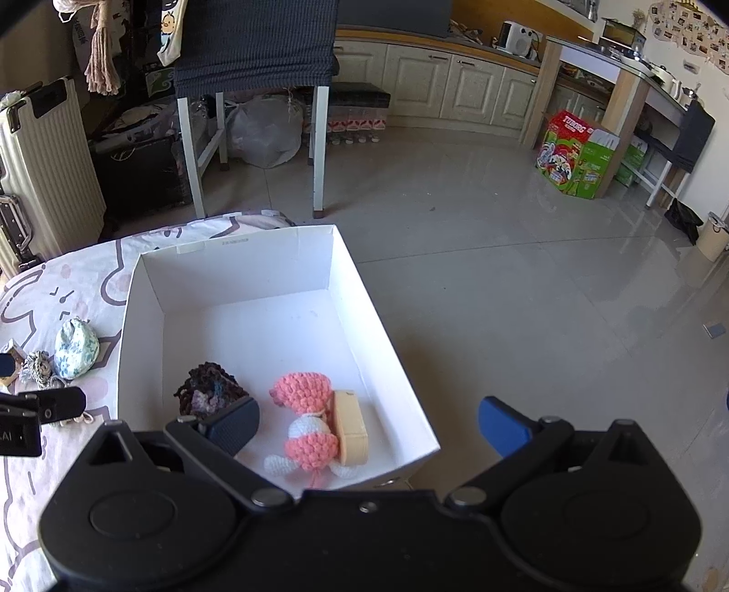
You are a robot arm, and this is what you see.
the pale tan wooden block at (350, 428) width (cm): 3.1
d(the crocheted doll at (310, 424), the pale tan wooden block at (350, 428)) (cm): 4.0
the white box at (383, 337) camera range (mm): 325
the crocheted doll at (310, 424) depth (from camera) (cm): 32.6
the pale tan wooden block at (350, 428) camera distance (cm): 32.4
